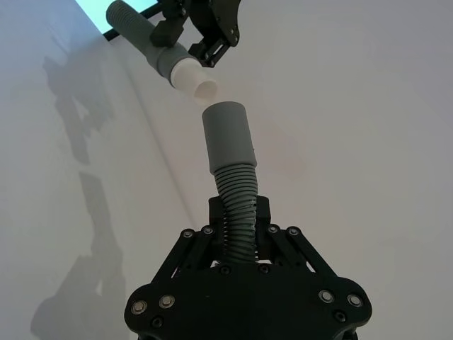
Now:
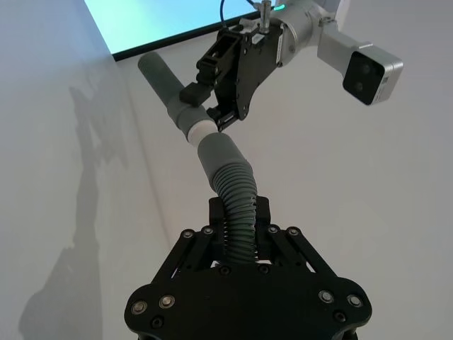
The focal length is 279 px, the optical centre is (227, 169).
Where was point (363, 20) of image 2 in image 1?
out of view
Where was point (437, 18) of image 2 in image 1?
out of view
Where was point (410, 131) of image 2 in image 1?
[431, 57]
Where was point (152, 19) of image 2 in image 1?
out of view
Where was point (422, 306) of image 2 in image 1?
out of view
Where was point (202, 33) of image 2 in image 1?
out of view
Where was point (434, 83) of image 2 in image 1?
out of view
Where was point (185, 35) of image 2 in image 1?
out of view
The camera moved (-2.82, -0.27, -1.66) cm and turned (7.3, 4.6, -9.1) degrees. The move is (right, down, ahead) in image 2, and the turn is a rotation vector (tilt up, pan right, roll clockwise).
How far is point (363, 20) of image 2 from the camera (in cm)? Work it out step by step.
Same point in image 1: out of view, so can't triangulate
Estimated depth ≈ 101.0 cm
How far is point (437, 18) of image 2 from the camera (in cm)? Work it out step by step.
Same point in image 1: out of view, so can't triangulate
Estimated depth ≈ 100.1 cm
